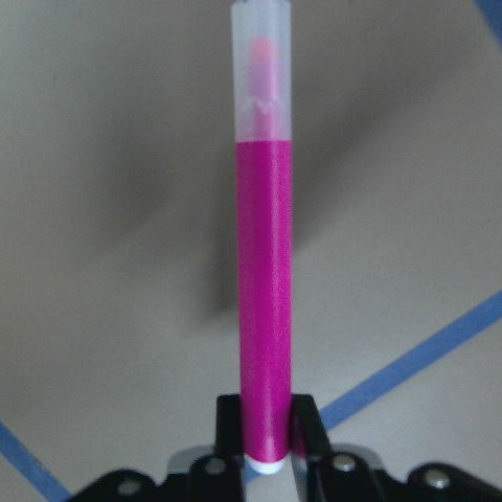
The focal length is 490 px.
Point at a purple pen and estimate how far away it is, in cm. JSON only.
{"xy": [260, 21], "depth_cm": 12.4}
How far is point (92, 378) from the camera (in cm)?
19.1
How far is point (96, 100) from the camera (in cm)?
16.8
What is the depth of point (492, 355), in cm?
18.7
